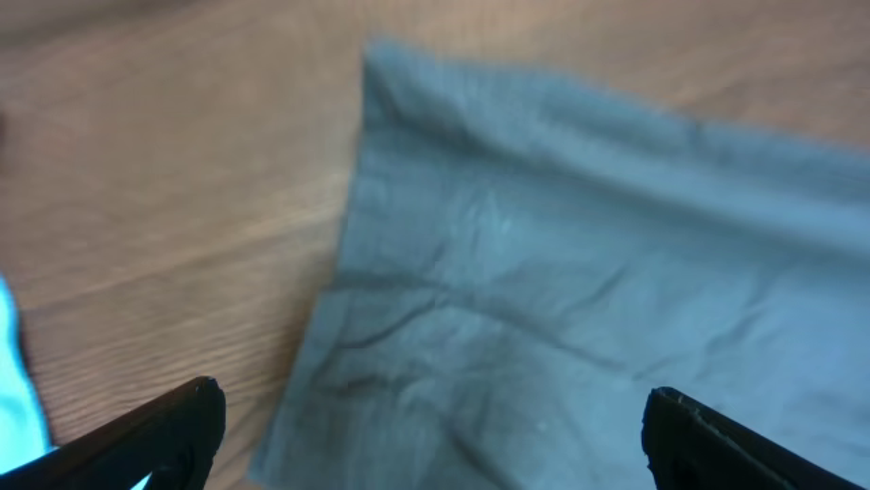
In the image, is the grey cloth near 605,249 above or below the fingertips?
The grey cloth near 605,249 appears above the fingertips in the image.
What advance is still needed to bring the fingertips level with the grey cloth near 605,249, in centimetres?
17.9 cm more.
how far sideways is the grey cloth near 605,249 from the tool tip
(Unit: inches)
4.2 in right.
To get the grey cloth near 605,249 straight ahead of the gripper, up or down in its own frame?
Shift down.
